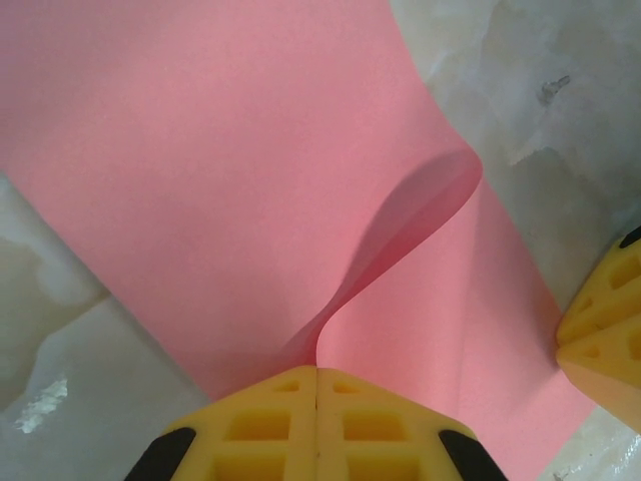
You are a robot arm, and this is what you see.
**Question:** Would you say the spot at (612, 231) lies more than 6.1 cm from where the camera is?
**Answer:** Yes

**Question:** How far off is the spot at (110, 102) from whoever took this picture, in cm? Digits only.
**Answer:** 8.6

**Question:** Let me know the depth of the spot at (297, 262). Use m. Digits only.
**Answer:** 0.100

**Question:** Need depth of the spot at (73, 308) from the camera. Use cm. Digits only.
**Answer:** 8.5

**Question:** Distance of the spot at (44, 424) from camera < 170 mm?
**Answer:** Yes

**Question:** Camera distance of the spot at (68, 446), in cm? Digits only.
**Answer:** 8.6

